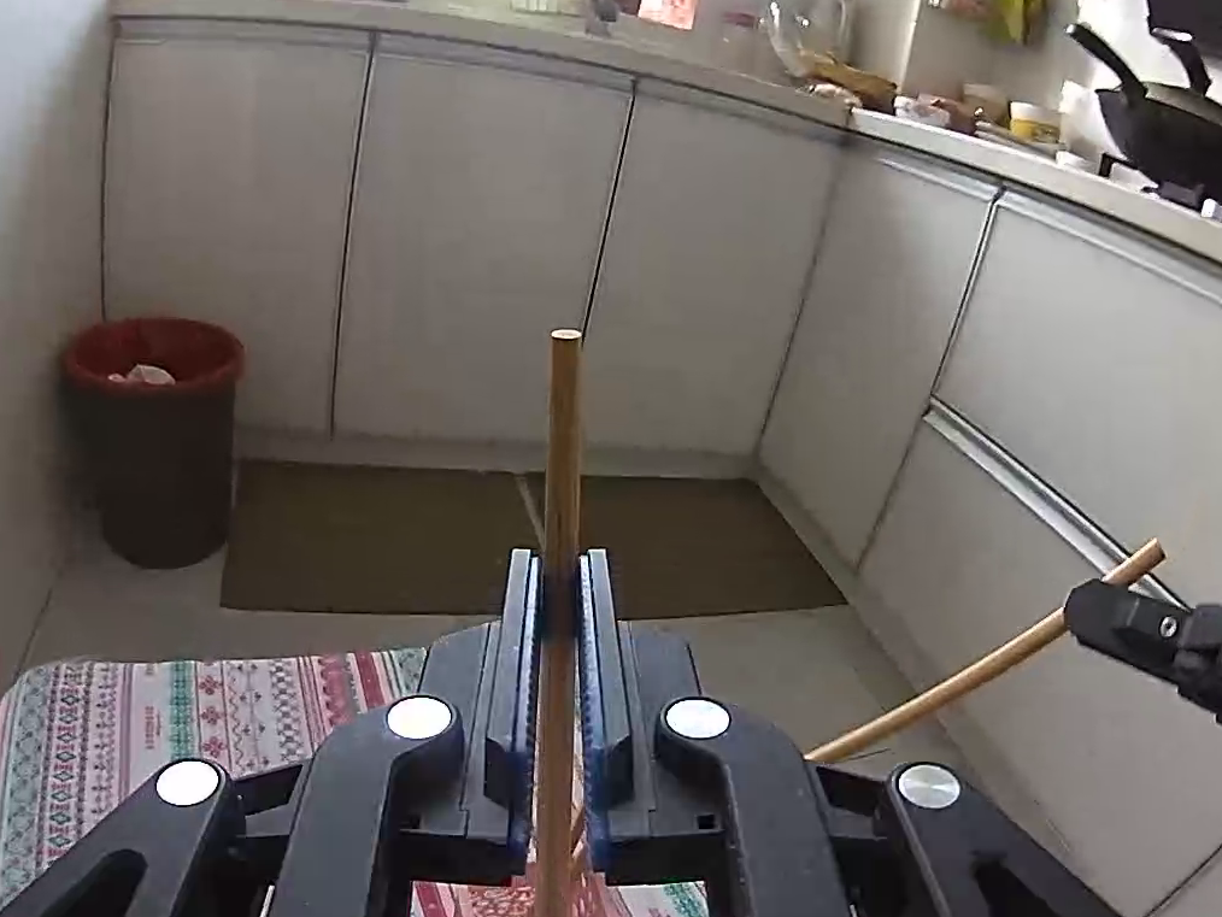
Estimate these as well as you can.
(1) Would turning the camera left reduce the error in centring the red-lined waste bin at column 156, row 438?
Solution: yes
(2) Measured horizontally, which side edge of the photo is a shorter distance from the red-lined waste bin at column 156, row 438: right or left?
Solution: left
